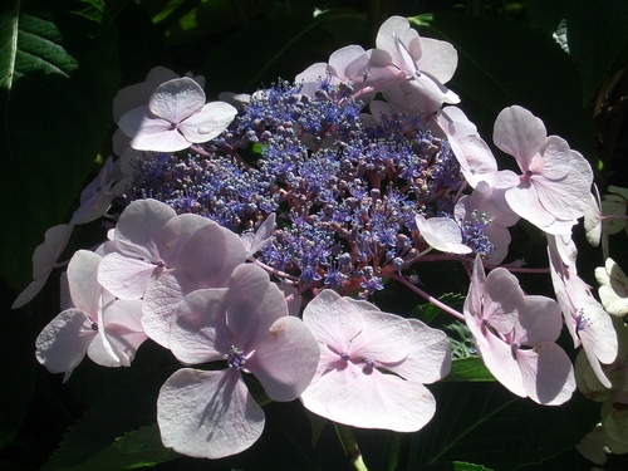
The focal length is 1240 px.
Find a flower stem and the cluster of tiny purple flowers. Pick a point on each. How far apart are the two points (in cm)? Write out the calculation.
Flower stem: at (428, 297), depth: about 33.4 cm
Cluster of tiny purple flowers: at (315, 184), depth: about 34.6 cm
Gap in the image plane: about 4.3 cm
Depth gap = 34.6 - 33.4 = 1.2 cm
Distance = sqrt(gap in the image plane^2 + depth gap^2) = sqrt(4.3^2 + 1.2^2) = 4.5 cm
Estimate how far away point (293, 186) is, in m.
0.347
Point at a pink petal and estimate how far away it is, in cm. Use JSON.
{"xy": [369, 400], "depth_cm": 30.0}
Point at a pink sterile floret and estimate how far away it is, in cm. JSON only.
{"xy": [245, 349], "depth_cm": 30.9}
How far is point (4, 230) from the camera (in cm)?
37.9
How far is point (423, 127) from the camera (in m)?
0.379
